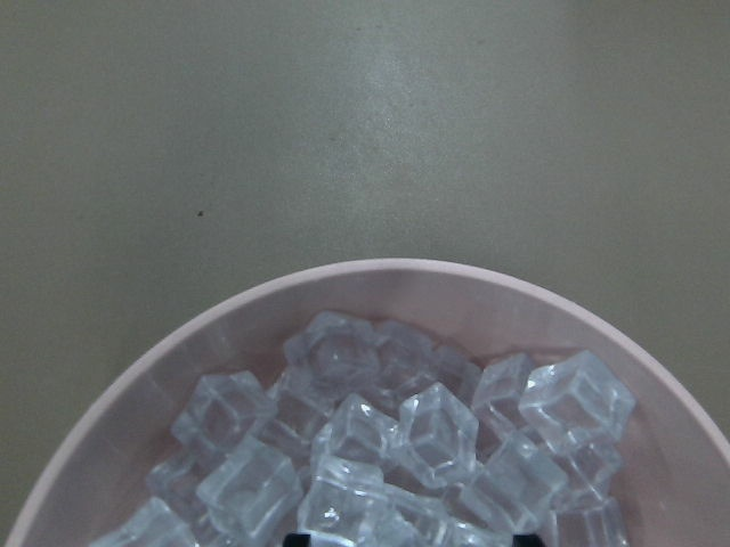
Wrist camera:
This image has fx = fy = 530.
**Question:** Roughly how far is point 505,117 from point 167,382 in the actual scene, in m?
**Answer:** roughly 0.21 meters

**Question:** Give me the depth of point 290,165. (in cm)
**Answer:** roughly 26 centimeters

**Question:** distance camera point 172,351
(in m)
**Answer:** roughly 0.14 meters

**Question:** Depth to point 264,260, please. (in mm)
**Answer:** roughly 248 millimeters

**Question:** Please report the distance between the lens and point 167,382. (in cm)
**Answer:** roughly 15 centimeters

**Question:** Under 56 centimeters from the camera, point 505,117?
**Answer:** yes

